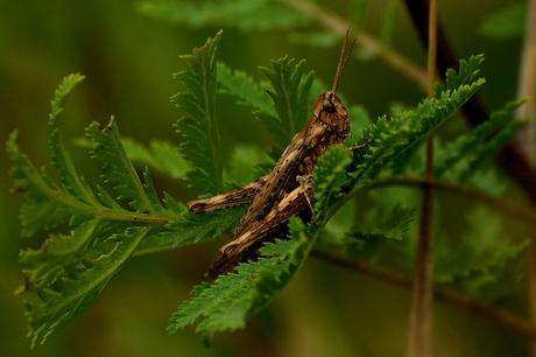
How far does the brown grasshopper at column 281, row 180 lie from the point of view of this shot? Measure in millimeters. 63 millimeters
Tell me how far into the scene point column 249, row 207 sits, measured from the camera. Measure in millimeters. 59 millimeters
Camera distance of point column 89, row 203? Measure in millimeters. 51 millimeters
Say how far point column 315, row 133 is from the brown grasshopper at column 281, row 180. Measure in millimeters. 8 millimeters
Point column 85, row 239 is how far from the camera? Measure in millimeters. 50 millimeters
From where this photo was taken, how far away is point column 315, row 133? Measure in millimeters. 68 millimeters
